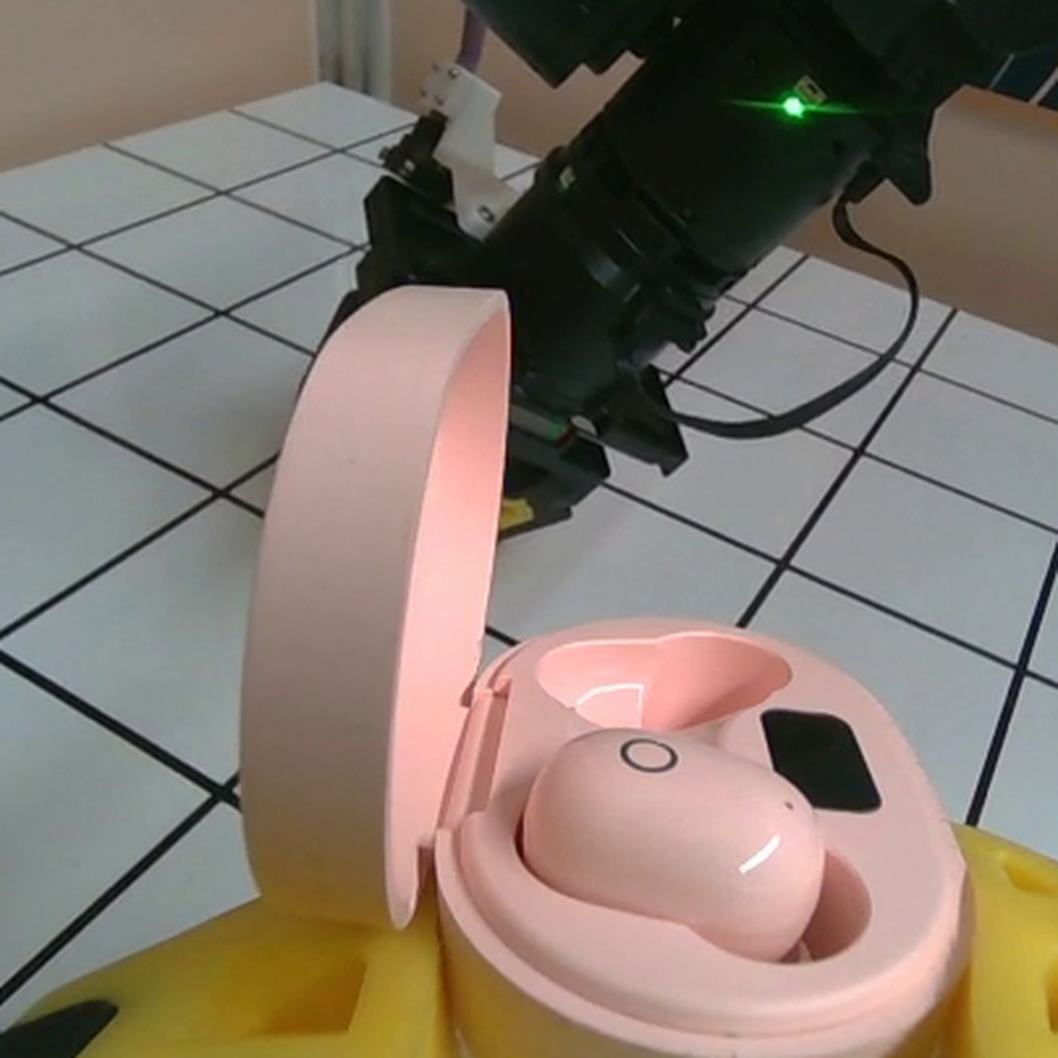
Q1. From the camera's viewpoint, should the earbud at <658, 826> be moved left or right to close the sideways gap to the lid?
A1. Left

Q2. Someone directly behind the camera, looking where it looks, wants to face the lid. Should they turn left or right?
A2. Left

